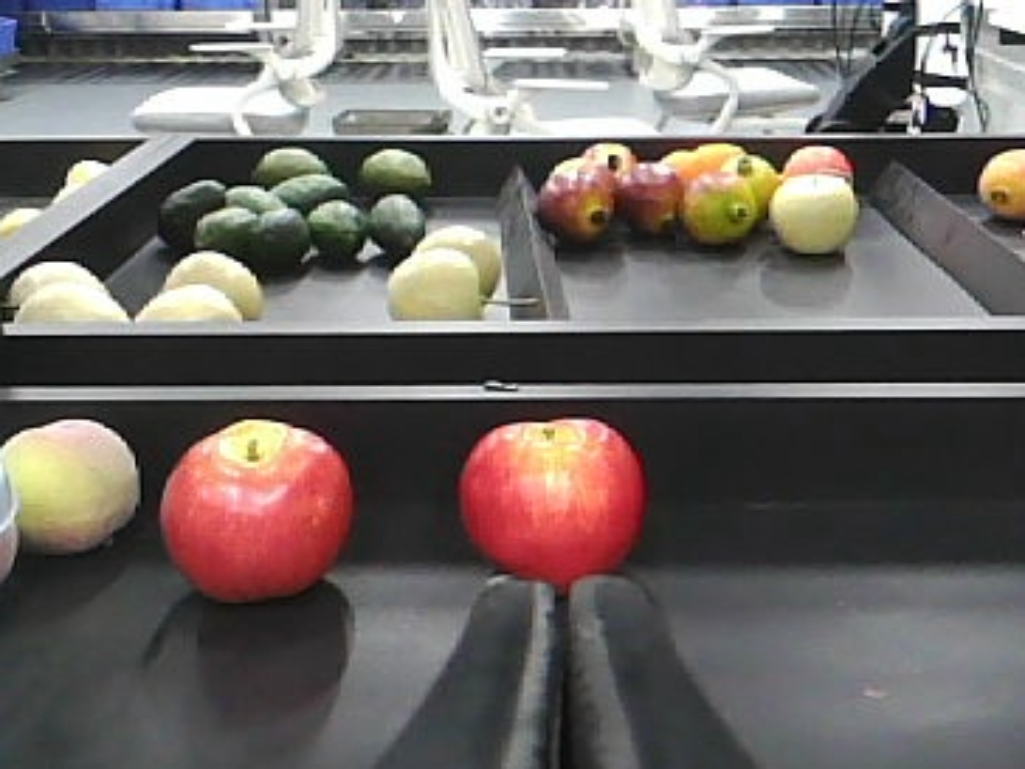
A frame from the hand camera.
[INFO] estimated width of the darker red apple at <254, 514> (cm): 9.5
